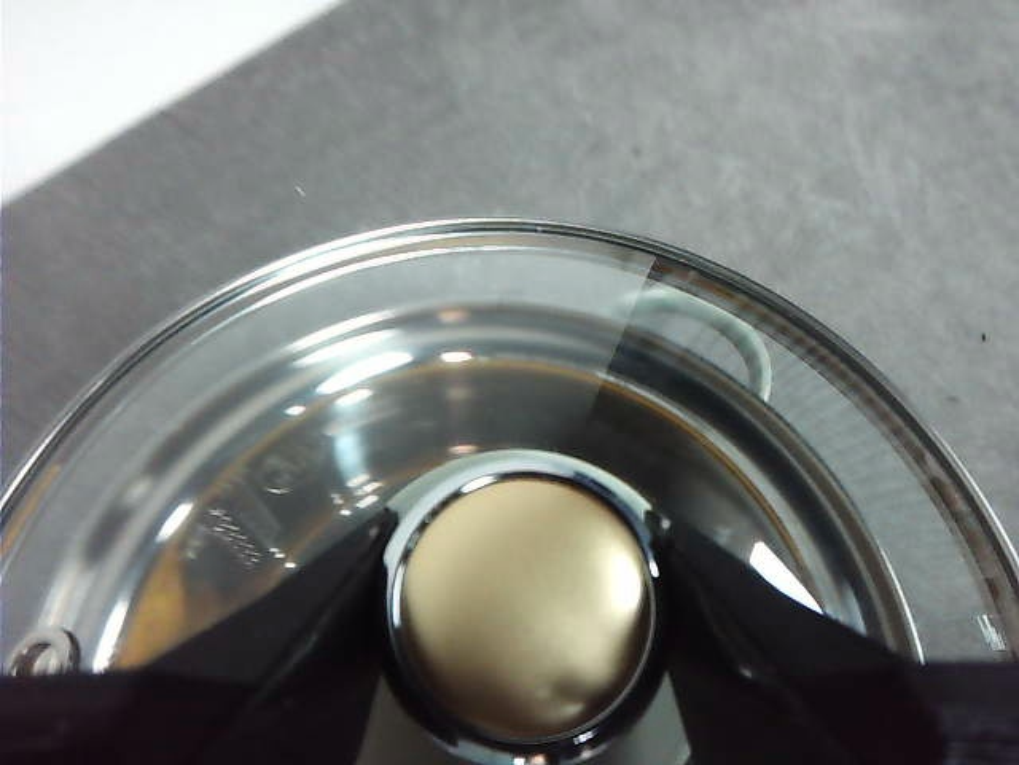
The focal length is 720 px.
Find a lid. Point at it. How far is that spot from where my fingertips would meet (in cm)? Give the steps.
Where the fingertips would meet: at (520, 529), depth ≈ 13.3 cm
Lid: at (384, 367), depth ≈ 19.4 cm
Forward = object depth - fingertip depth = 19.4 - 13.3 = 6.1 cm
Right of the fingertips ≈ -3.7 cm
Down from the fingertips ≈ -3.1 cm
Total distance = sqrt(forward^2 + right^2 + down^2) = sqrt(6.1^2 + (-3.7)^2 + (-3.1)^2) = 7.8 cm
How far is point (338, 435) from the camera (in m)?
0.190
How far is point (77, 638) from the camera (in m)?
0.162
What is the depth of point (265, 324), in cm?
18.9
